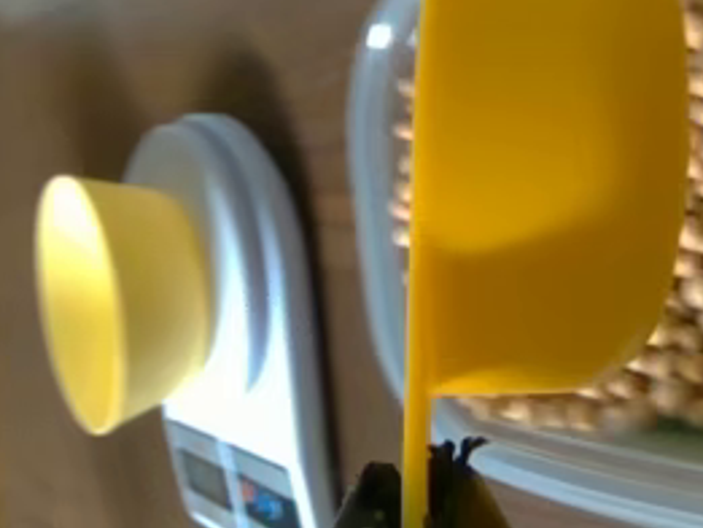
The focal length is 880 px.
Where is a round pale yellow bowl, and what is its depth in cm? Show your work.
Pixel: (119, 265)
Opposite edges: (121, 184), (121, 424)
Size in the image = 424 − 184 = 240 px
True size ≈ 10.4 cm
Depth = focal length × true size / size in the image = 880 × 10.4 / 240 = 38.1 cm
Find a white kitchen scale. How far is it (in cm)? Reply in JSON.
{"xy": [246, 429], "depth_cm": 41.5}
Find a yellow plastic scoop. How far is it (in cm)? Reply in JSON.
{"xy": [550, 39], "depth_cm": 9.6}
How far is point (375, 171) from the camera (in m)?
0.217
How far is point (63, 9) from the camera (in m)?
0.651
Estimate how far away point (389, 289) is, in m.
0.217
